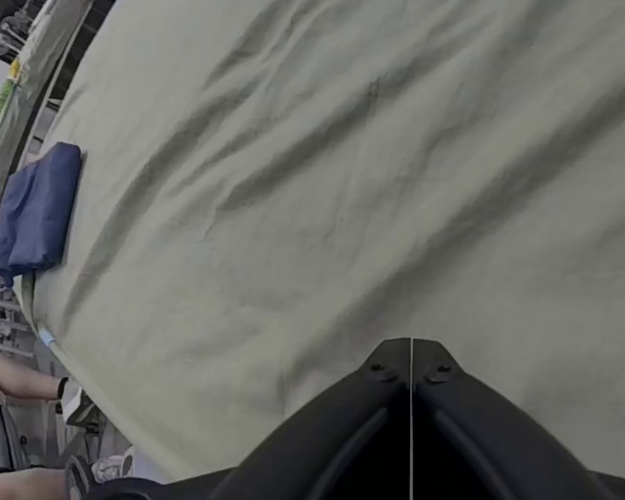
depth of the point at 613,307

11.5 centimeters

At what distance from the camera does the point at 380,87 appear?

20.1 centimeters

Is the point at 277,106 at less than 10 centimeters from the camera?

no

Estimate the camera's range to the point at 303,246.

21.1 centimeters

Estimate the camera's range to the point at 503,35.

16.0 centimeters

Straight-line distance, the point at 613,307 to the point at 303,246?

14.5 centimeters

